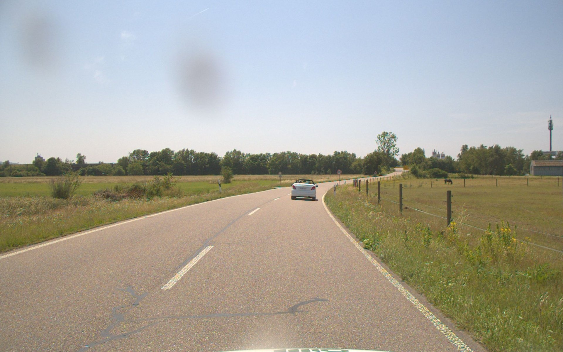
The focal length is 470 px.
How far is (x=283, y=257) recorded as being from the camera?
874 centimetres

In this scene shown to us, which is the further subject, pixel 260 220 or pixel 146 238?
pixel 260 220

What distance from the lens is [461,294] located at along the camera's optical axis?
561cm

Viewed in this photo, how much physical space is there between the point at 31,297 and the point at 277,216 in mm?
12156

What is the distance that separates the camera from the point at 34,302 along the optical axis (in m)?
5.50

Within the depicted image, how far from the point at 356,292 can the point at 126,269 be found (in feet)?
11.8

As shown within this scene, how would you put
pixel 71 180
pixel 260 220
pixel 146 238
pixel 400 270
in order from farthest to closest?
pixel 71 180
pixel 260 220
pixel 146 238
pixel 400 270

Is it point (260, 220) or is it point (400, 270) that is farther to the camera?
point (260, 220)

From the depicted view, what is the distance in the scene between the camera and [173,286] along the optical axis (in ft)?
21.0

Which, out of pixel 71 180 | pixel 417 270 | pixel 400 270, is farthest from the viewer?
pixel 71 180

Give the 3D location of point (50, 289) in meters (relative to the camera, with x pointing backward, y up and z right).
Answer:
(-6.08, -1.43, -3.03)

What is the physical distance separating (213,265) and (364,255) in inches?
119

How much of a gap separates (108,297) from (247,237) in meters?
5.95

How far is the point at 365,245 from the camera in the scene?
1040 centimetres

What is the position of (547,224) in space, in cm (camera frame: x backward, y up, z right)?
(-2168, -224, 1198)

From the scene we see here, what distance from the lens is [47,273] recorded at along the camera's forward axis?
7.08m

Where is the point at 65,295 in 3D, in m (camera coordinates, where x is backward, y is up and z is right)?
(-5.86, -1.44, -2.74)

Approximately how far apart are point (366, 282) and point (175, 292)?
107 inches

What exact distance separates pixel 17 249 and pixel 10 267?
1.73 meters

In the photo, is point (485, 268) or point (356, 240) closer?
point (485, 268)

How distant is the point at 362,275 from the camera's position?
733cm

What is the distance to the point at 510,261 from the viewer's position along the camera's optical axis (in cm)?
841

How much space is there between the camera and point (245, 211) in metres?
19.7
